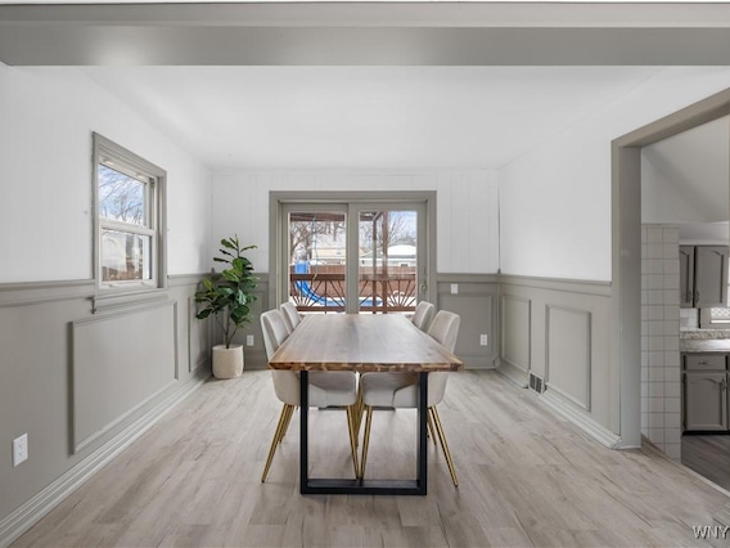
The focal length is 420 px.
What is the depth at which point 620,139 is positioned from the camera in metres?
2.82

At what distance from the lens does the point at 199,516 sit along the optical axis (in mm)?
2017

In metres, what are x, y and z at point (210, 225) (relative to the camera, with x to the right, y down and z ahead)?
(-1.79, -0.56, 4.88)

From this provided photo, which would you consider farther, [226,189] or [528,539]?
[226,189]

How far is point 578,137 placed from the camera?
3358mm

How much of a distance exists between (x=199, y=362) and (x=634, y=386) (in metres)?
3.81

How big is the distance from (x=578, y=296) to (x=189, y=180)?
3720 mm

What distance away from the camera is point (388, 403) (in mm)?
2344

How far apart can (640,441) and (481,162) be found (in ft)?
9.96

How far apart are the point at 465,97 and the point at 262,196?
2.84m

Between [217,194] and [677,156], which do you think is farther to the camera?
[217,194]

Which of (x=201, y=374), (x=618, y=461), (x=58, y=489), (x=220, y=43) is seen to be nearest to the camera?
(x=220, y=43)

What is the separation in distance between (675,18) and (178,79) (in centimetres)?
249

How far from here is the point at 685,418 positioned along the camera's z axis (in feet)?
12.0

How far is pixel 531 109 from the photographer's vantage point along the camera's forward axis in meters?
3.09

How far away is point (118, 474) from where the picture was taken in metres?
2.43

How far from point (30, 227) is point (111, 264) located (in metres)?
0.93

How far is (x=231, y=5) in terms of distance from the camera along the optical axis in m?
1.68

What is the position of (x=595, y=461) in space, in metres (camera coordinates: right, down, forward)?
(1.42, 1.15, 2.64)

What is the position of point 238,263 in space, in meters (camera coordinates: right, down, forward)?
(-1.36, -0.12, 4.53)

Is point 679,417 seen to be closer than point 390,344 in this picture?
No

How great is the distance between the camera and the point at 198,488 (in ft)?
7.45

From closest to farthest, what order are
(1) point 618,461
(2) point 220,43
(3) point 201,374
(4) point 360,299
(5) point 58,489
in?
(2) point 220,43 → (5) point 58,489 → (1) point 618,461 → (3) point 201,374 → (4) point 360,299
